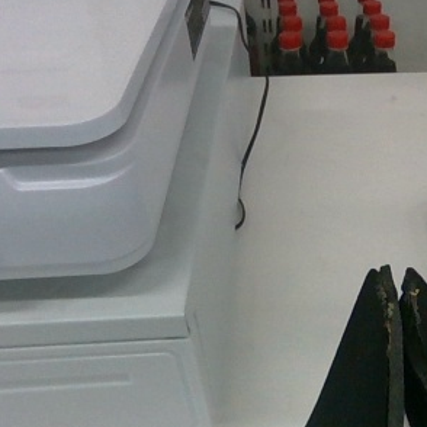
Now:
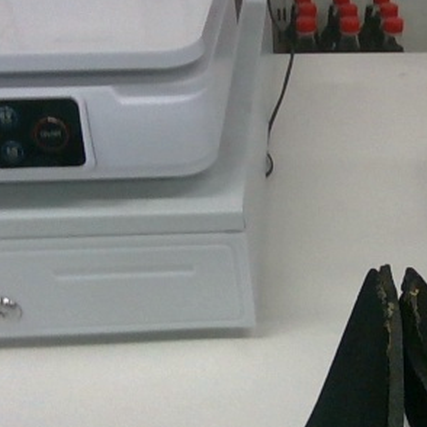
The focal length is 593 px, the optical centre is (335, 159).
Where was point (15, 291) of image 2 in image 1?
out of view
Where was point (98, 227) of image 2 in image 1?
[2, 337]
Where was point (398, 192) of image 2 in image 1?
[388, 244]
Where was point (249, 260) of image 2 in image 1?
[198, 367]
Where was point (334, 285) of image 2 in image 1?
[311, 370]
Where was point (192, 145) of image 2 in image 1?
[116, 237]
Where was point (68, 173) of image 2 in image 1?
out of view
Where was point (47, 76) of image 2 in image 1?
out of view
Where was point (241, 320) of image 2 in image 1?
out of view
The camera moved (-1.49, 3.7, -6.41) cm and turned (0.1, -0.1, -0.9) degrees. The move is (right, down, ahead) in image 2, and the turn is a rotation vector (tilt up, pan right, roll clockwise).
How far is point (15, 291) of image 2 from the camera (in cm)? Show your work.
Same point in image 1: out of view, so can't triangulate
Depth by eye ≈ 33.0 cm
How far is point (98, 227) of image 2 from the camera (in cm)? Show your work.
Same point in image 1: (2, 337)
Lens distortion: small
Without the rotation = (2, 337) rotated by (-0.1, 0.1, 0.9) degrees = (0, 333)
Parallax in y = 333 - 227 = 106 px
Pixels from centre = 333 - 159 = 174 px
Depth = (focal length × move down - pixels from centre × move ahead) / parallax = (593 × 3.7 - 174 × (-6.41)) / 106 = (2194.1 - (-1115.34)) / 106 = 3309.44 / 106 = 31.2 cm
